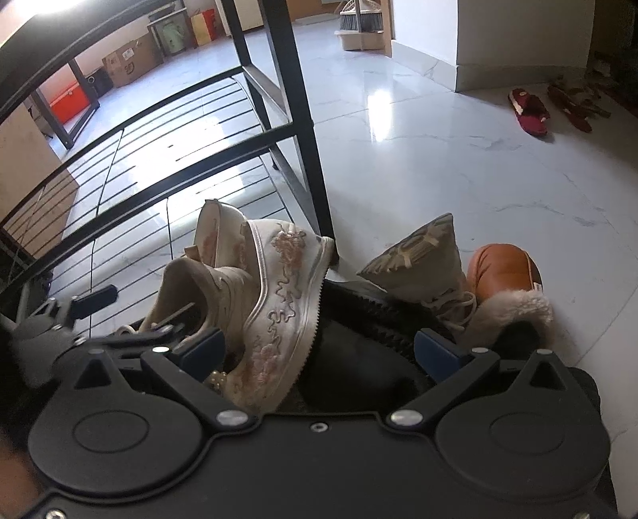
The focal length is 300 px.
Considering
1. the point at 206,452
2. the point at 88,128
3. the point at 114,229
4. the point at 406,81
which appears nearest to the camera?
the point at 206,452

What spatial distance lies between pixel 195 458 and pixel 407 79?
112.8cm

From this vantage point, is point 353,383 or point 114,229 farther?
point 114,229

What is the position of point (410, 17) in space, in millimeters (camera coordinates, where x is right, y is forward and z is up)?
(319, 756, 894)

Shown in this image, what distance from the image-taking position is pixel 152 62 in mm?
1869

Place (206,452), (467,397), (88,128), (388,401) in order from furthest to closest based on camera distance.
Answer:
(88,128) > (388,401) > (467,397) > (206,452)

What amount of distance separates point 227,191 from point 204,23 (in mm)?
2477

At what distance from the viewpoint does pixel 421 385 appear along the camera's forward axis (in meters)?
0.277

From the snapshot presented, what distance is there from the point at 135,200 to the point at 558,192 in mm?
798

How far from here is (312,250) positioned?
348mm

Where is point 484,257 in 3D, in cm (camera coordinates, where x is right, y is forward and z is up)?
(23.7, 38.7, 1.1)

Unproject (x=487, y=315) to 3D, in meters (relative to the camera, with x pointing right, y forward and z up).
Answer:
(0.194, 0.307, -0.059)

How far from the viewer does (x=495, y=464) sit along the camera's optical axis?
0.123 feet

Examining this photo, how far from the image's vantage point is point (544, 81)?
2.694ft

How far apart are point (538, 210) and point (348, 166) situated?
43.1 centimetres

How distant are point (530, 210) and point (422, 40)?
29.51 inches

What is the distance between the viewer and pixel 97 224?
266 mm

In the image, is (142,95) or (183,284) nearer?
(183,284)

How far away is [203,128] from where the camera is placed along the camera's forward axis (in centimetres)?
87.1

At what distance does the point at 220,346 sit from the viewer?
0.119 m

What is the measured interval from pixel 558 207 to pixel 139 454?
732mm

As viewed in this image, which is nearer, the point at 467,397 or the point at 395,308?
the point at 467,397

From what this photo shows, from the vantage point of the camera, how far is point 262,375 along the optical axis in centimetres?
24.3
